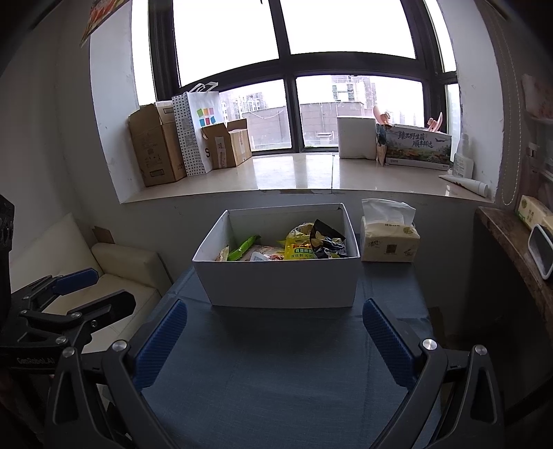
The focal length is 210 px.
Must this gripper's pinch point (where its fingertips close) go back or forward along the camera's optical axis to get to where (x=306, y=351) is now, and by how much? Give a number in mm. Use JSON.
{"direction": "forward", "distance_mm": 181}

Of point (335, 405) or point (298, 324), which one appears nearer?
point (335, 405)

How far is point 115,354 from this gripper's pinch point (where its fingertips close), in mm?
96

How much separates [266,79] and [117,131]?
767mm

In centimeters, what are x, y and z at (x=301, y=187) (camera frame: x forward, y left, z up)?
(57.0, -7.9, 14.2)

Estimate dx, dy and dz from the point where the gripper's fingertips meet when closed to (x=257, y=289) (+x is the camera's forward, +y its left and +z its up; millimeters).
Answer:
(242, 28, -53)

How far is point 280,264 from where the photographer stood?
33.1 centimetres

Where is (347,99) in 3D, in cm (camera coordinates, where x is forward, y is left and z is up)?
(82.9, -36.4, 68.1)

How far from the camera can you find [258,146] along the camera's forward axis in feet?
3.57

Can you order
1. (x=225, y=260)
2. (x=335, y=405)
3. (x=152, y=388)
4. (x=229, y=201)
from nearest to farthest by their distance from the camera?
(x=335, y=405) → (x=152, y=388) → (x=225, y=260) → (x=229, y=201)

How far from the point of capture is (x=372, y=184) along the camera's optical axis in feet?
1.76

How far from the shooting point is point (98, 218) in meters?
0.93

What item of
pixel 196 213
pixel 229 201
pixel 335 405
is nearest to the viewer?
pixel 335 405

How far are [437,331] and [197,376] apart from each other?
0.82 metres

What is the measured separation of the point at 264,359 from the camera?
0.31 m

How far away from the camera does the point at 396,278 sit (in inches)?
15.97

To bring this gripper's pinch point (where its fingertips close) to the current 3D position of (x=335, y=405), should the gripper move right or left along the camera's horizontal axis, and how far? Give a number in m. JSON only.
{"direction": "right", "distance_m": 0.087}

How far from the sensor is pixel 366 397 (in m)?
0.22

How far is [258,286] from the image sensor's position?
0.37m

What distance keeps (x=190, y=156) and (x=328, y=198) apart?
0.67 metres

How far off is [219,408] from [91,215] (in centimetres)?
131.4

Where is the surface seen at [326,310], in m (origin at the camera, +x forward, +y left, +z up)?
(0.373, -0.100, -0.134)

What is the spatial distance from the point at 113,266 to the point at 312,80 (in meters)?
1.46

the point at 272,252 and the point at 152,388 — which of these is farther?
the point at 272,252

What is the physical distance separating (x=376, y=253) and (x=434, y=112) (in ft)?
2.86

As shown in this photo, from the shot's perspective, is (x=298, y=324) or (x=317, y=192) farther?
(x=317, y=192)

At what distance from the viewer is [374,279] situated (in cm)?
41.6
